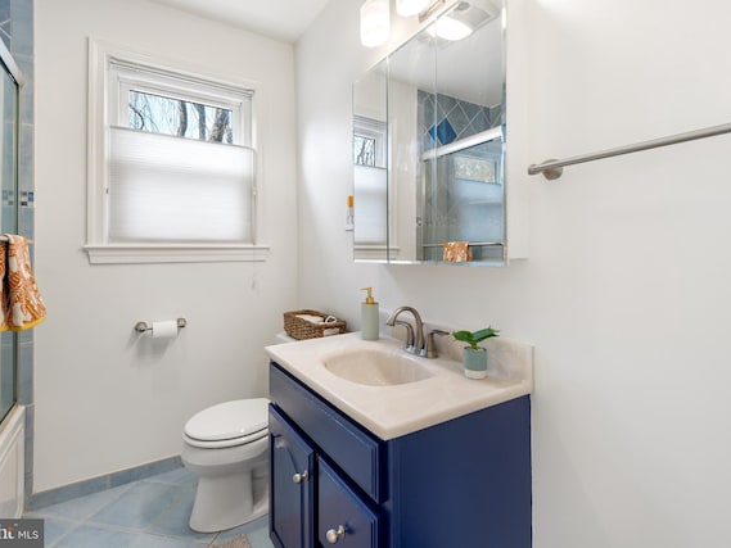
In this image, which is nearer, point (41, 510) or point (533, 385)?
point (533, 385)

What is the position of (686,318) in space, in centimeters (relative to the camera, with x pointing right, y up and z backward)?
(64, -9, -72)

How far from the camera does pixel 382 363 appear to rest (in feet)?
4.41

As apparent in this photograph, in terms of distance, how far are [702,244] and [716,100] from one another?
0.27 meters

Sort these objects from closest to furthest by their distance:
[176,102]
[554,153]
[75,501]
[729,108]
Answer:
1. [729,108]
2. [554,153]
3. [75,501]
4. [176,102]

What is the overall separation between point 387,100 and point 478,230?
27.0 inches

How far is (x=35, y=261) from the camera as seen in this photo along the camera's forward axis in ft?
5.43

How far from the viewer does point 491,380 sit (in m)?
1.03

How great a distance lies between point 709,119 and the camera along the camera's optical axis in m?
0.68

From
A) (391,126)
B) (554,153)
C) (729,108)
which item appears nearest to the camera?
(729,108)

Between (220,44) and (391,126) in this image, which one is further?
(220,44)

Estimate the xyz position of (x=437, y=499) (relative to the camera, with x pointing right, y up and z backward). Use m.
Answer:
(0.16, -0.50, -0.80)

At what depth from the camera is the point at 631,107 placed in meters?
0.79

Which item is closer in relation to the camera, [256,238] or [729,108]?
[729,108]

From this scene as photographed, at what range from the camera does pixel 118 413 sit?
185 cm

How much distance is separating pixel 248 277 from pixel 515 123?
5.57ft

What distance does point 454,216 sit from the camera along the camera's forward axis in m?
1.20

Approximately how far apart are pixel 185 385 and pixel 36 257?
933mm

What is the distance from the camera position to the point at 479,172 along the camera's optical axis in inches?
42.9

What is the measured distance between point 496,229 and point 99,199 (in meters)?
1.85

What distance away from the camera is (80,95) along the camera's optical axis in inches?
68.2

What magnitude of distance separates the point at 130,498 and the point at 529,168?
7.34ft

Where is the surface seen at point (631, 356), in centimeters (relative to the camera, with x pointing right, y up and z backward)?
(59, -18, -80)
